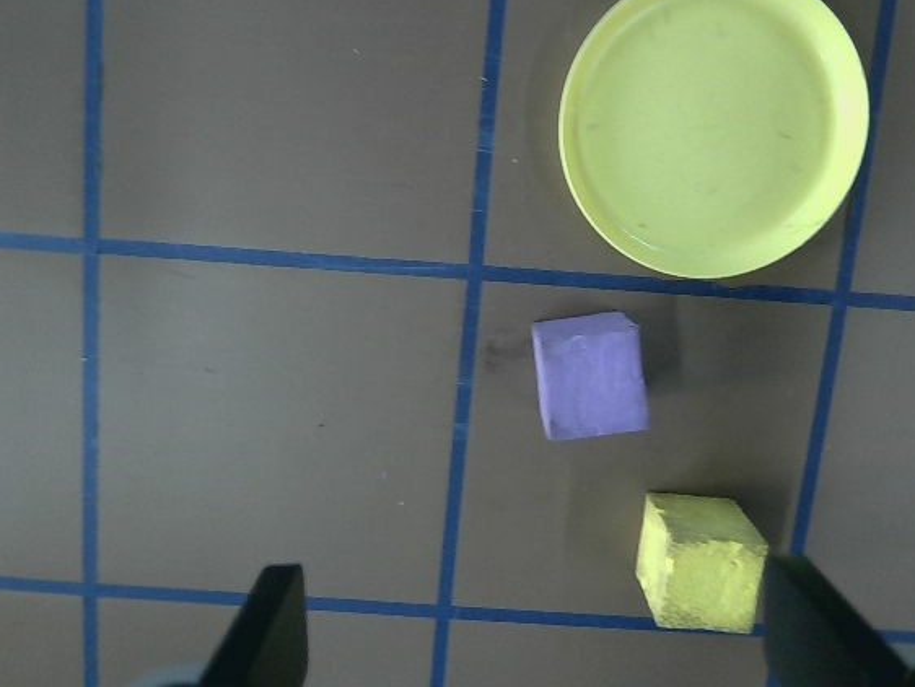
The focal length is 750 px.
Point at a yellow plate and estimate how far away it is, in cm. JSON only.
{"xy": [713, 109], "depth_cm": 46.1}
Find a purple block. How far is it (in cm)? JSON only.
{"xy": [590, 354], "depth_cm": 43.2}
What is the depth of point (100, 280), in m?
0.48
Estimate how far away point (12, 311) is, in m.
0.48
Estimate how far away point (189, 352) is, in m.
0.49
